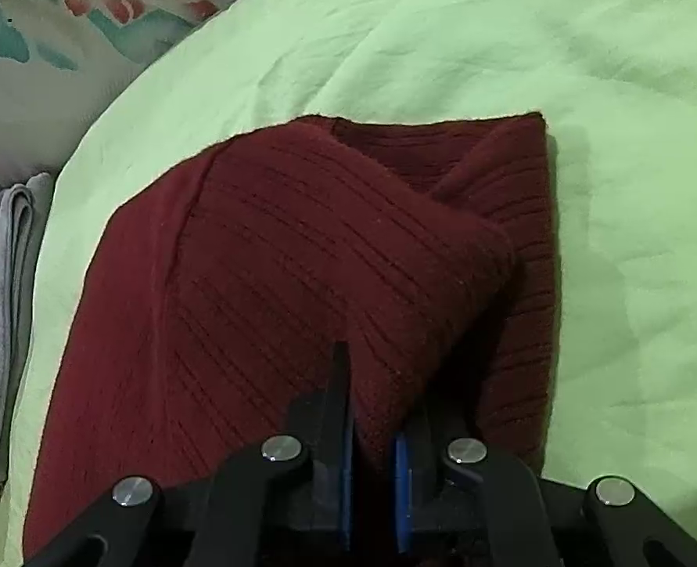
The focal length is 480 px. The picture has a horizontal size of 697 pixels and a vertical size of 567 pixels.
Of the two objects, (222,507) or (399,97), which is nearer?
(222,507)

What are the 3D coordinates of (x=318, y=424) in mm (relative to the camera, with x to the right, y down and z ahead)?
(-6, 27, 90)

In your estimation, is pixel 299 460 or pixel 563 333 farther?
pixel 563 333

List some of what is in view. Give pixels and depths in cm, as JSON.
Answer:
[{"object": "folded grey cloth", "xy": [1, 312], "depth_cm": 56.3}, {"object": "sweater", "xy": [282, 281], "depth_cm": 12.6}]

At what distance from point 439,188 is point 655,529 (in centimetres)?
10.3

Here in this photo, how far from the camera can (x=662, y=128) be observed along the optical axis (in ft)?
0.326

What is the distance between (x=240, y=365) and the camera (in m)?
0.124

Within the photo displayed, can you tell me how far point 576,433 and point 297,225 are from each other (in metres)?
0.089

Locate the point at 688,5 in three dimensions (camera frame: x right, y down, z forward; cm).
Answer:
(9.6, -7.6, 9.4)

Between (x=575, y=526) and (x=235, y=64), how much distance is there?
0.323 meters

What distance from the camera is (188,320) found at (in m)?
0.138

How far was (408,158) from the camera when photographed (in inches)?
5.76

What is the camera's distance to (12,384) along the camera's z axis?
559mm

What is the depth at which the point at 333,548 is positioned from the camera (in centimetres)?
6.8

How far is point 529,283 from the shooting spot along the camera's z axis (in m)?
0.110

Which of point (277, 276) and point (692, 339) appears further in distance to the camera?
point (277, 276)

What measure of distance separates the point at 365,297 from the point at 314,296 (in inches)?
0.66

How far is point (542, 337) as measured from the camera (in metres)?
0.107
